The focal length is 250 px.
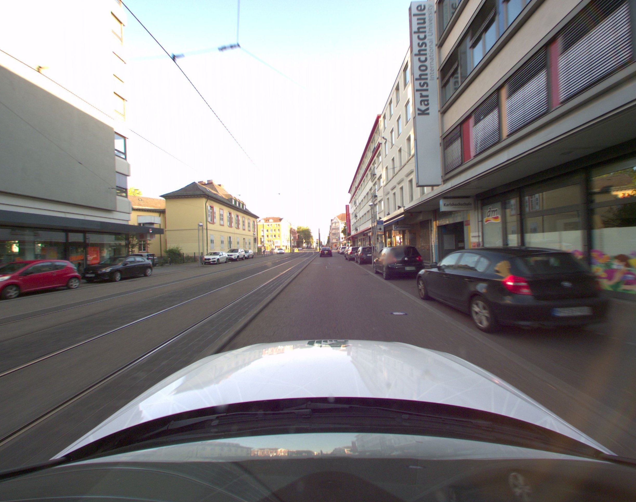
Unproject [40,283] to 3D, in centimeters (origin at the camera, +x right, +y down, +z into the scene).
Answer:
(-1186, 138, 1114)

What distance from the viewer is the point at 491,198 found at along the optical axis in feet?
31.9

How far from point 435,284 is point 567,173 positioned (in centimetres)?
481

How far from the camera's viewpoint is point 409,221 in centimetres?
1749

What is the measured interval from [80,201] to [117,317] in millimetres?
16912

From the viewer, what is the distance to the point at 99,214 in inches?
748

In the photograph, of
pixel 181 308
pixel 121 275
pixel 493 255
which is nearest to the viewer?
pixel 493 255

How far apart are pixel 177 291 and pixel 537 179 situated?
40.2 feet

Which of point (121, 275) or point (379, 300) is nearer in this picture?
point (379, 300)

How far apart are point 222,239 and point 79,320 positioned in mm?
35935

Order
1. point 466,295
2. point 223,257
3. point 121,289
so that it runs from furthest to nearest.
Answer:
point 223,257
point 121,289
point 466,295

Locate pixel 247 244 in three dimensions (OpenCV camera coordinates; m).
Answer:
(-14.47, -1.34, 52.51)

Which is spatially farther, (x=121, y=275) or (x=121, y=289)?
(x=121, y=275)

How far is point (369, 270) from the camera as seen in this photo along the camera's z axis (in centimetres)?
1562

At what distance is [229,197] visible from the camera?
47233mm

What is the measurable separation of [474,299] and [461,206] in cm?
764

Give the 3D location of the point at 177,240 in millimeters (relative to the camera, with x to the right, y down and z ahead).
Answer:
(-18945, -1391, 34496)

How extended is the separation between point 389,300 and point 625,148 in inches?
236

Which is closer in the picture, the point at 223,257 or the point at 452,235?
the point at 452,235

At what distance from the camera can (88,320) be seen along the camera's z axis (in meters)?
5.60

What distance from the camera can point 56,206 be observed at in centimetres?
1606

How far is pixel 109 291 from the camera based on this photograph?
11137 millimetres

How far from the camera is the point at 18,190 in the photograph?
13.8 m
